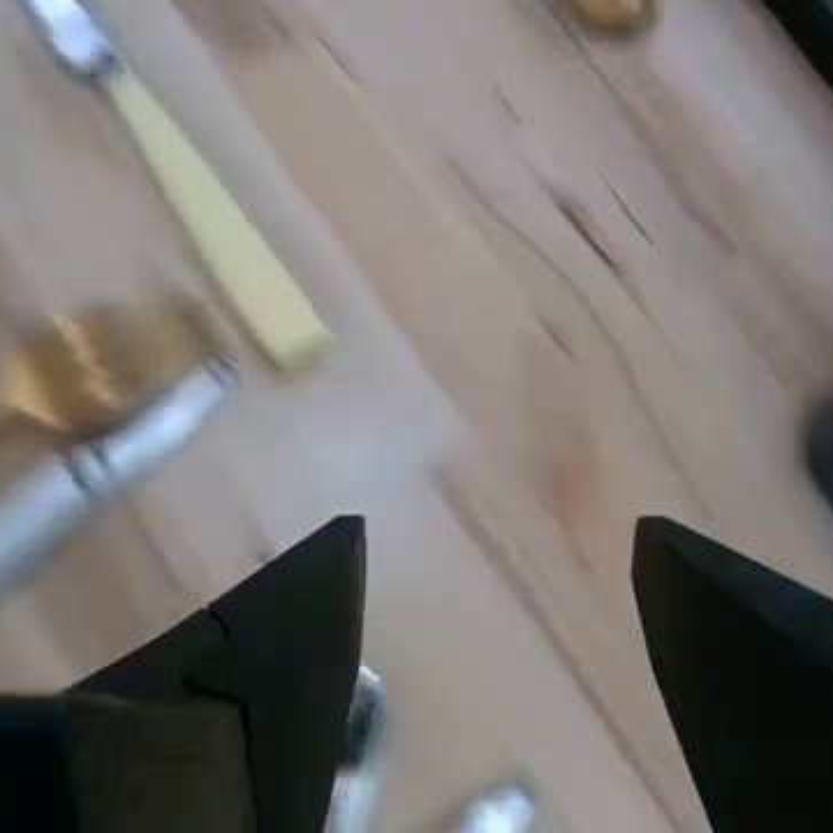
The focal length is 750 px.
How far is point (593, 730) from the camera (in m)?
0.221
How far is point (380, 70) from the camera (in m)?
0.269
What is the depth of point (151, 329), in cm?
22.4
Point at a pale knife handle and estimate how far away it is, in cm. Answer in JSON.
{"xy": [276, 313], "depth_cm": 23.5}
